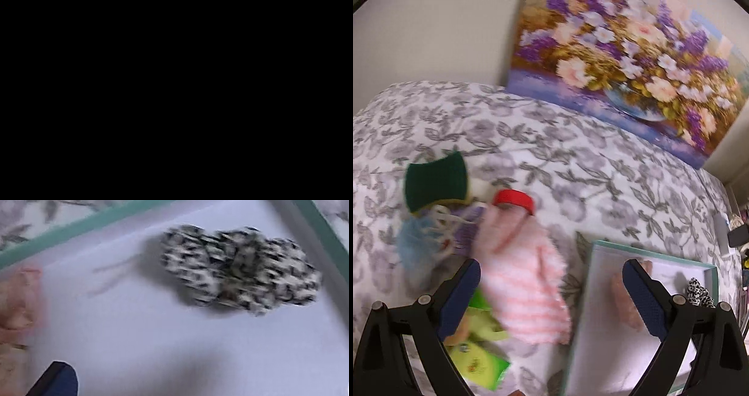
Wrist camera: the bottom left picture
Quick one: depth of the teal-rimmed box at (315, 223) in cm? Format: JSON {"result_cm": 20.9}
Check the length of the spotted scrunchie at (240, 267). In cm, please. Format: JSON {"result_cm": 9.0}
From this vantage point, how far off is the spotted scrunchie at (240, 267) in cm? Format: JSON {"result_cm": 18.6}
